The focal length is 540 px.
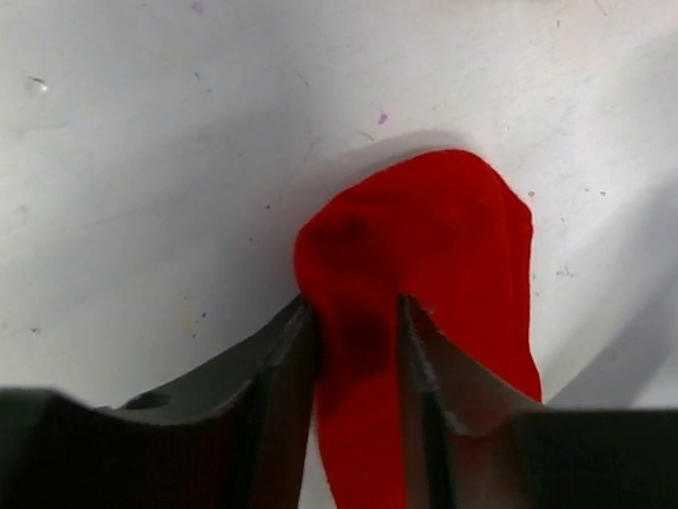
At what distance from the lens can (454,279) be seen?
0.539 feet

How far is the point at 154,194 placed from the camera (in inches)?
5.02

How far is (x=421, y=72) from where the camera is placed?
0.151 metres

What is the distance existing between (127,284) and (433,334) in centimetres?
7.3

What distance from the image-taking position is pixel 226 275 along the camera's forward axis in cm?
14.1

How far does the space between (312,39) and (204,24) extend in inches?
1.06

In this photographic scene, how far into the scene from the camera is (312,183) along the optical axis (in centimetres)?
14.5

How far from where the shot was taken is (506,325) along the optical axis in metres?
0.181

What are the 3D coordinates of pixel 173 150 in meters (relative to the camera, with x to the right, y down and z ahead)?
(-0.038, -0.024, 0.127)

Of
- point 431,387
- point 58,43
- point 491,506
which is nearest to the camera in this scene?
point 491,506

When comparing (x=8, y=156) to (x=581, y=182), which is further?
(x=581, y=182)

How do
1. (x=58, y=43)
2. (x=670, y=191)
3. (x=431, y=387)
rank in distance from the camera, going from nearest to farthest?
1. (x=431, y=387)
2. (x=58, y=43)
3. (x=670, y=191)

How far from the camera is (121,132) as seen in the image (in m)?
0.121

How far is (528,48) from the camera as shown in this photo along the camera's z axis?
0.166 metres

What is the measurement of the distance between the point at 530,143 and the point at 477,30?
43 millimetres

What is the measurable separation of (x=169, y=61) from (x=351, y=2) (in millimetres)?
48

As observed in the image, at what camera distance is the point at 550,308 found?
0.206m

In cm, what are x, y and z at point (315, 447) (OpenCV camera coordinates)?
(-0.7, 6.0, 16.9)

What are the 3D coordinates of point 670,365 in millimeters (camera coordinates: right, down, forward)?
(169, 56, 262)

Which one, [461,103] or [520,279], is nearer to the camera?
[461,103]

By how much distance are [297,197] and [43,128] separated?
60mm

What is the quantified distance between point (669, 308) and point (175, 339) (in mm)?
227

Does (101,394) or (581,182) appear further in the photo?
(581,182)
